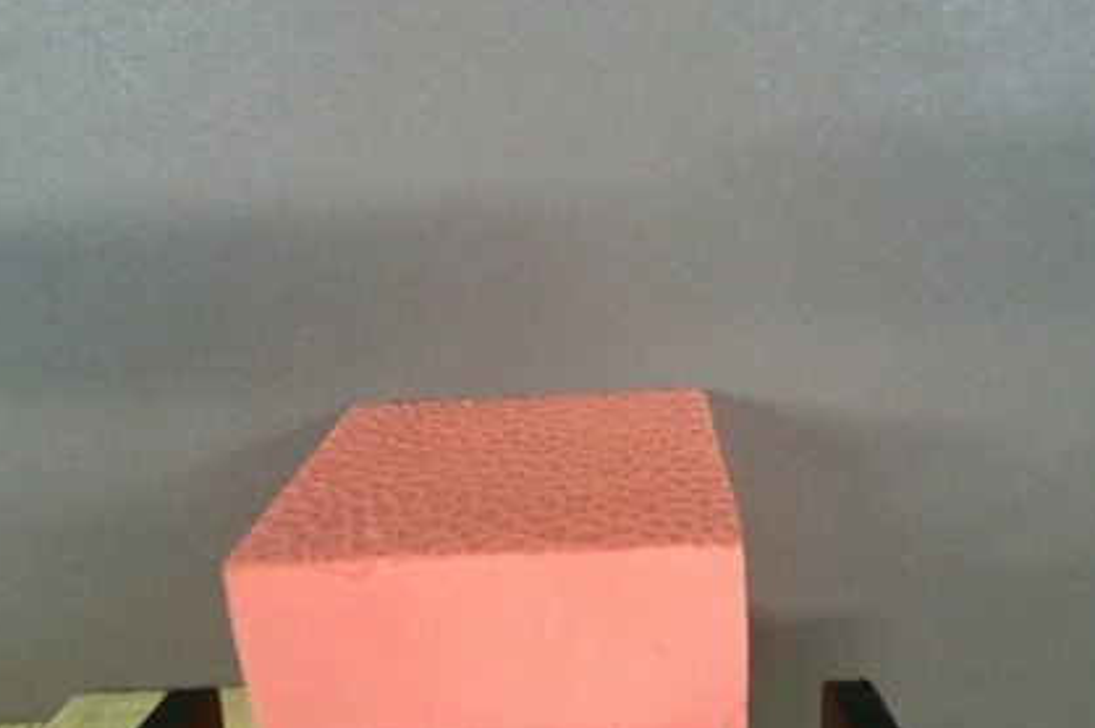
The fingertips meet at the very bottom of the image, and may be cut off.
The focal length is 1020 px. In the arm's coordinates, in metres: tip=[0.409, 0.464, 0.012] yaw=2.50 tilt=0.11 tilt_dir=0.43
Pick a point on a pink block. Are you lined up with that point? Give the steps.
Pink block: pixel (491, 632)
Spot straight below the gripper: (526, 697)
Error right in the image ≈ 0.000 m
Error up in the image ≈ 0.033 m
Image right, in the arm's axes = (cos(yaw), sin(yaw)) = (cos(2.50), sin(2.50)) = (-0.801, 0.598)
Image up, in the arm's axes = (-sin(yaw), cos(yaw)) = (-0.598, -0.801)
Move = error right * image right + error up * image up = 0.000 * (-0.801, 0.598) + 0.033 * (-0.598, -0.801) = (-0.020, -0.026) m
Target = tip + move = (0.409, 0.464) + (-0.020, -0.026) = (0.389, 0.438) m
Distance to move = sqrt((-0.020)^2 + (-0.026)^2) = 0.033 m
Lined up (within 0.02 m)? 0.033 >= 0.02, so no
